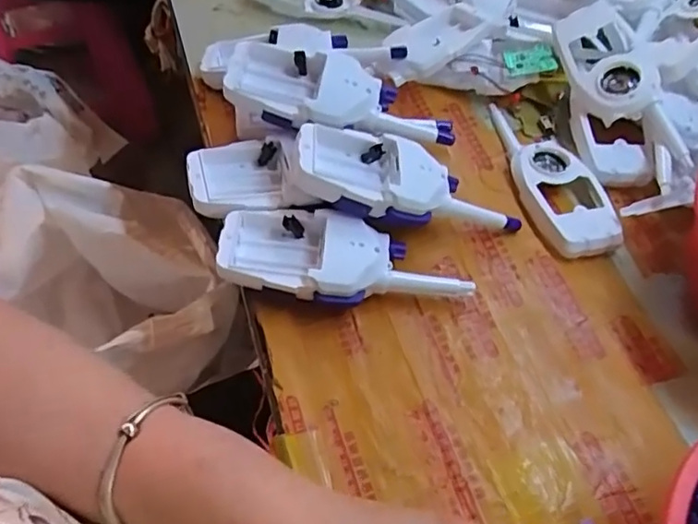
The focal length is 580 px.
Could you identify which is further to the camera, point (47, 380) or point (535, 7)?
point (535, 7)

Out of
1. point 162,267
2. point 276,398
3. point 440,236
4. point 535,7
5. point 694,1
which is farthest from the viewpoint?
point 162,267

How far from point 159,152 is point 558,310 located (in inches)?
41.78

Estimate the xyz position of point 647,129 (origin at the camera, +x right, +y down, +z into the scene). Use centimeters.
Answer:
(23.3, -10.3, 44.8)

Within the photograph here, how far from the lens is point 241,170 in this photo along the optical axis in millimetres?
426

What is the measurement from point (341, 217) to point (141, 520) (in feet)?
0.709

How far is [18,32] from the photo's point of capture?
1.485 m

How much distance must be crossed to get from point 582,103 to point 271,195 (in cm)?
26.3

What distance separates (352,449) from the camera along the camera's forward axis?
1.102 ft

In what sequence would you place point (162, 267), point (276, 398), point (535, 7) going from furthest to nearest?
point (162, 267) → point (535, 7) → point (276, 398)

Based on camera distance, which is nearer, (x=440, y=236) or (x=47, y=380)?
(x=47, y=380)

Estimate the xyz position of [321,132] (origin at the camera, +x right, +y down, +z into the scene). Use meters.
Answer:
(-0.019, -0.091, 0.402)

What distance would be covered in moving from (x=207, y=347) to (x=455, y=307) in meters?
0.249

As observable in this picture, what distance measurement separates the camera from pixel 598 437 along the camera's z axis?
34.5cm

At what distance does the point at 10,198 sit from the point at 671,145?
2.110ft

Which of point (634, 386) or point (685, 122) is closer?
point (634, 386)

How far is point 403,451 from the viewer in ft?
1.101

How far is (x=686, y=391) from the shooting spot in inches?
14.23

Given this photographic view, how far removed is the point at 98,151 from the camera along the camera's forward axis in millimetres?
902

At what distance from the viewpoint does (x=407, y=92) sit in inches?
19.59

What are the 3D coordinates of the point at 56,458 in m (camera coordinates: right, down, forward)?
(-0.131, 0.088, 0.257)

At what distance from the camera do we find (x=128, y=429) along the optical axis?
0.823 feet

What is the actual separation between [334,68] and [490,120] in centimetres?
15.6
